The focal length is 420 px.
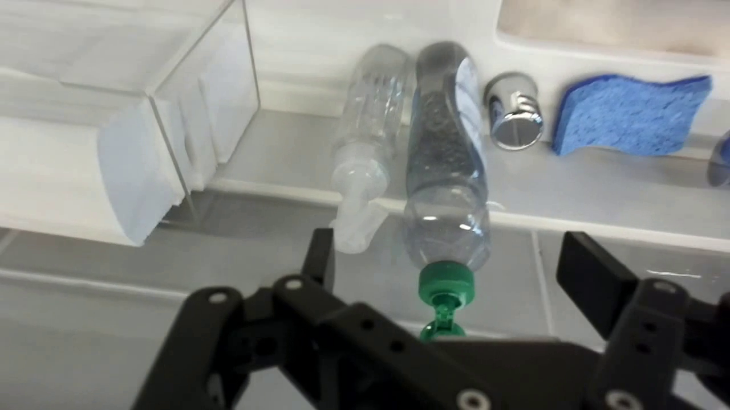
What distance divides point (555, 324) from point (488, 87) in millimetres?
204

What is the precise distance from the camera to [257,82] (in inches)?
15.74

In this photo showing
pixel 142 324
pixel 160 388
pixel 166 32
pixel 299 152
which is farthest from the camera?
pixel 299 152

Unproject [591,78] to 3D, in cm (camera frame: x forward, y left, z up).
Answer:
(34.9, -18.7, 10.7)

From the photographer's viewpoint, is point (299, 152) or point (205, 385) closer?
point (205, 385)

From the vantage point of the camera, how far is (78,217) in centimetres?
24.0

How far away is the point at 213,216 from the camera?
0.335m

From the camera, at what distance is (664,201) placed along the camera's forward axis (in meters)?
0.361

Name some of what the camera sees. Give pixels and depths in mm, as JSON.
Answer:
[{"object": "green cap", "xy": [446, 282], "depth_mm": 220}]

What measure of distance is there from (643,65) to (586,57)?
4.5 cm

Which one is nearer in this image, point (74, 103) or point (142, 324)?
point (74, 103)

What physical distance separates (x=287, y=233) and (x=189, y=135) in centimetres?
10.1

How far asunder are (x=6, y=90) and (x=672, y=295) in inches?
12.85

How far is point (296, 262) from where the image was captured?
1.032 feet

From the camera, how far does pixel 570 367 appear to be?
0.290 ft

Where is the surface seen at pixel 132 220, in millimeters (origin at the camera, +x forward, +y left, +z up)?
(253, 142, -9)

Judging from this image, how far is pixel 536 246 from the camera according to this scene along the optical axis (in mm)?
338

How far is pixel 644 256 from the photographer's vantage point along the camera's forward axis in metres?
0.337
